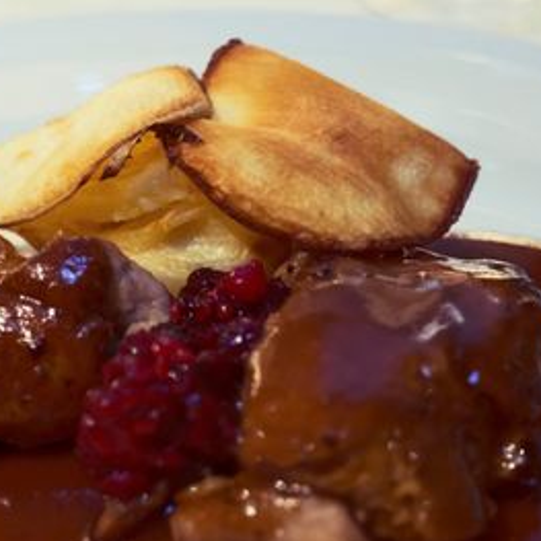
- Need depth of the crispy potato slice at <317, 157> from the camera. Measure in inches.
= 14.9
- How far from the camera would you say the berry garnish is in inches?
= 13.7
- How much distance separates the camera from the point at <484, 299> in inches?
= 13.8
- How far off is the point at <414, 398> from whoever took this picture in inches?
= 13.3
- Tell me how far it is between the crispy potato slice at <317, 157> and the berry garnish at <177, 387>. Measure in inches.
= 2.3
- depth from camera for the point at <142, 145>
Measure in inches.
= 15.1
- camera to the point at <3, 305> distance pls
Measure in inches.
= 14.3
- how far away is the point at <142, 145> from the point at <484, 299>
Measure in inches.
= 3.0
